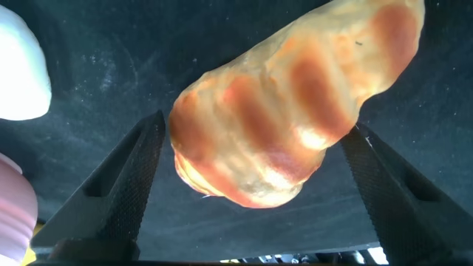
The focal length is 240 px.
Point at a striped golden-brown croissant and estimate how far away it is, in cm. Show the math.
Pixel: (268, 109)
Edge pixels: (254, 47), (349, 130)
Span in the image = sqrt((349 - 254)^2 + (130 - 47)^2) = 126 px
Physical span ≈ 5.0 cm
Distance = focal length * physical span / span in the image = 240 * 5.0 / 126 = 9.5 cm
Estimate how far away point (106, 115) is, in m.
0.151
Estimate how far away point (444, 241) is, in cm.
6.5
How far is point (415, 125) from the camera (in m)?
0.126
